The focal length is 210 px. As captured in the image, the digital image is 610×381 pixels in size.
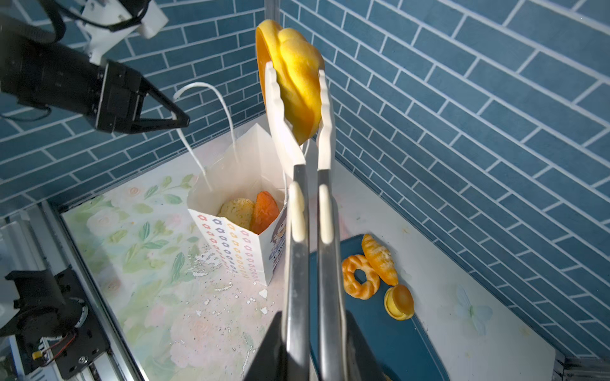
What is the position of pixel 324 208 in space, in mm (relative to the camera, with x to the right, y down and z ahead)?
(6, 3, 83)

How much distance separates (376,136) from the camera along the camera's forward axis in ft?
2.076

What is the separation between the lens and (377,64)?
52.5 cm

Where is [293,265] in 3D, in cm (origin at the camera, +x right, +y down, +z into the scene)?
(-0.6, 2.1, 7.3)

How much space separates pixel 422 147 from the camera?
55.4 centimetres

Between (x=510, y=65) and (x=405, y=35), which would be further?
(x=405, y=35)

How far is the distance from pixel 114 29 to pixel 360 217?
2.028ft

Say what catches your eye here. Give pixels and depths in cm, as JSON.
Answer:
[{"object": "yellow bun", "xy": [297, 75], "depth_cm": 13.4}]

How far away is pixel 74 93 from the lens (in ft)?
0.662

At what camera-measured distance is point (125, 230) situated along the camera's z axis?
1.787 ft

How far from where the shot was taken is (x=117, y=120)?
22.3cm

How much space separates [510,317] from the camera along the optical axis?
588 mm

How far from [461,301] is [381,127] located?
0.497 m

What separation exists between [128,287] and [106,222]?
0.184 m

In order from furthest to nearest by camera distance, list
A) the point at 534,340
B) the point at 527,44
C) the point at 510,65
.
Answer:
the point at 534,340 > the point at 510,65 > the point at 527,44

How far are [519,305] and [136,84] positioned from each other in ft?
3.048

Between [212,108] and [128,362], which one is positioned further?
[212,108]

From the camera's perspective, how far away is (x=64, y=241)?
0.509m
